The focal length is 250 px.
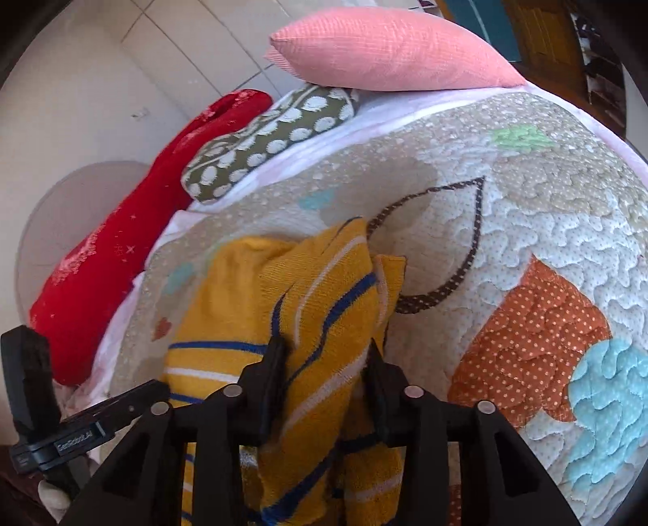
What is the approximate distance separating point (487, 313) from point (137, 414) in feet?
0.830

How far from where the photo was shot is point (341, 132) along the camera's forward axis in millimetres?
385

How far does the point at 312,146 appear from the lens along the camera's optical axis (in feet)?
1.327

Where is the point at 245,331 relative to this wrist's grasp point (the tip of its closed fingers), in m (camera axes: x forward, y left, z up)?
(0.009, 0.044, 0.006)

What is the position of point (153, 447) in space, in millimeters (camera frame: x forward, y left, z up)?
(45, 46, -47)

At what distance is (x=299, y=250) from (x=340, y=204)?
12.1cm

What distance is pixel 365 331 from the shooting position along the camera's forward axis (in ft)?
0.318

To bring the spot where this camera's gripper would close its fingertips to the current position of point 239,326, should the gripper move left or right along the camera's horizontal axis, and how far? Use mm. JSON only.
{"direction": "left", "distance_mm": 50}

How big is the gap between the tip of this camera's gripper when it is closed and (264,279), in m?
0.055

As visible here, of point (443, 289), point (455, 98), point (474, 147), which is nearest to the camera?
point (443, 289)

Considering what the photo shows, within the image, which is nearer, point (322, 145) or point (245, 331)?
point (245, 331)

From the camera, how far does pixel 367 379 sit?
89 millimetres

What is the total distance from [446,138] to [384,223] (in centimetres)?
14.6

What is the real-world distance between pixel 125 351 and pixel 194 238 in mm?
273

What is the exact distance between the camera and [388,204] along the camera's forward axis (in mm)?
216

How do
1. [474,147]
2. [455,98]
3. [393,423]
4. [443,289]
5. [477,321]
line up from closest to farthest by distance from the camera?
[393,423], [477,321], [443,289], [474,147], [455,98]

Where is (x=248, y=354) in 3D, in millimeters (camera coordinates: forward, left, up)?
(129, 39, -42)

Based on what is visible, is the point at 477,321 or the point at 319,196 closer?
the point at 477,321

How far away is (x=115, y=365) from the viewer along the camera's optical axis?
14.43 inches

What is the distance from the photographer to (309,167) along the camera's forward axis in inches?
13.64

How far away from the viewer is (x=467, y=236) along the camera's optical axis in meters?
0.158

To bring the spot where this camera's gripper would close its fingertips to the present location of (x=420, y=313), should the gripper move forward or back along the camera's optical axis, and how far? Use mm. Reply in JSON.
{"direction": "forward", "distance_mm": 26}

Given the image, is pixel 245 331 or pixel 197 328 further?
pixel 197 328

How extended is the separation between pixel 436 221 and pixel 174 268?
17.54 inches

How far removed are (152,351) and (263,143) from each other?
0.423 m

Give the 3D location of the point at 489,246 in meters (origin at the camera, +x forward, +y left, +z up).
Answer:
(0.144, -0.119, 0.022)

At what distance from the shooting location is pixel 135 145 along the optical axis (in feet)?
4.240
